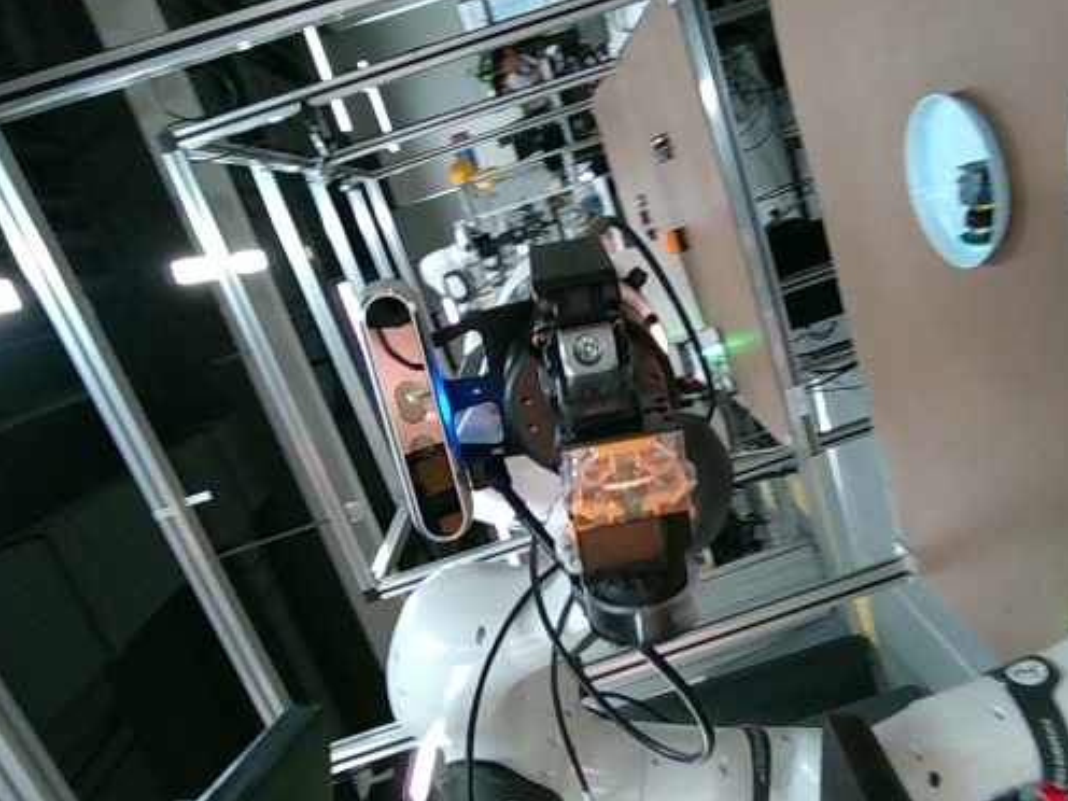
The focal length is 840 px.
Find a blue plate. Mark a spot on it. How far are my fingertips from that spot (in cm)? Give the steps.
Where the fingertips would meet: at (583, 731), depth ~ 16.4 cm
Blue plate: at (957, 164), depth ~ 85.5 cm
Ahead = object depth - fingertip depth = 85.5 - 16.4 = 69.1 cm
Right of the fingertips ~ 33.9 cm
Down from the fingertips ~ -33.1 cm
Distance = sqrt(ahead**2 + right**2 + down**2) = sqrt(69.1**2 + 33.9**2 + (-33.1)**2) = 83.8 cm
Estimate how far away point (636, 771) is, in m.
0.794
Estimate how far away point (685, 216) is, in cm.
264.6
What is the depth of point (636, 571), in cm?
23.0
